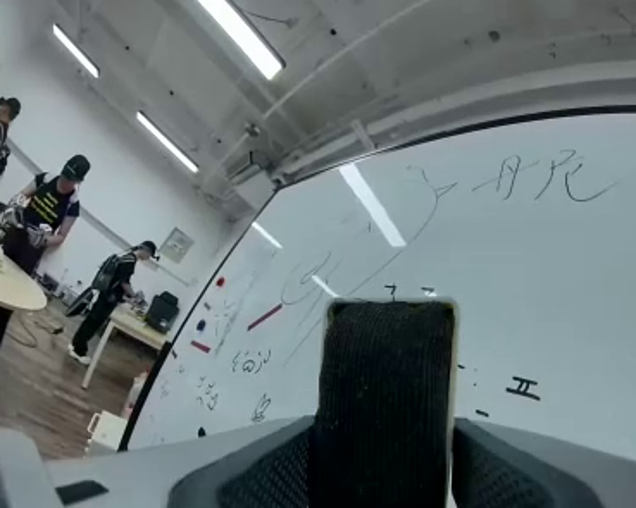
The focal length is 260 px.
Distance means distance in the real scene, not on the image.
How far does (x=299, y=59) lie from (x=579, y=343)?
2.799 m

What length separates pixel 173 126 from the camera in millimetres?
4021

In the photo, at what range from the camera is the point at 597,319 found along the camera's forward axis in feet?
0.360

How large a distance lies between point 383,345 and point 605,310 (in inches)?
6.80

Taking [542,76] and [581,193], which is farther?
[542,76]

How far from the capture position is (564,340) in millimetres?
120

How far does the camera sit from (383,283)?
28.1 cm

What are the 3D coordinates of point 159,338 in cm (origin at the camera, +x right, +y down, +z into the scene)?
(-168.8, 81.5, 255.6)

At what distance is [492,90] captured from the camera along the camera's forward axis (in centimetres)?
108.1

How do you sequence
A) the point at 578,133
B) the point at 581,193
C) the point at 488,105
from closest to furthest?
1. the point at 581,193
2. the point at 578,133
3. the point at 488,105

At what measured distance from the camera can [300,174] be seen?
2.703 m

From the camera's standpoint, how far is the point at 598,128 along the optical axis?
20.0cm

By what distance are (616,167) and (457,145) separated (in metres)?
0.243

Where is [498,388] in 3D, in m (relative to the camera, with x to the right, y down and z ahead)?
(0.121, 0.091, 0.134)

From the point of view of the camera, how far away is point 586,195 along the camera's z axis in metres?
0.168

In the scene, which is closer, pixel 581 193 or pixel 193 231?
pixel 581 193

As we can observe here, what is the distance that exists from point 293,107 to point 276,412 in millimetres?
3052

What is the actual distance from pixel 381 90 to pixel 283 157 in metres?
1.559

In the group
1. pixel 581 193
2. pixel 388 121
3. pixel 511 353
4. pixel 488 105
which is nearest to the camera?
pixel 511 353

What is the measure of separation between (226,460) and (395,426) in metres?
0.059

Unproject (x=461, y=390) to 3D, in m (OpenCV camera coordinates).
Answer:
(0.101, 0.099, 0.153)

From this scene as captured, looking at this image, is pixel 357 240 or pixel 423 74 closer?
pixel 357 240

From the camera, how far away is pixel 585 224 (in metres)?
0.155
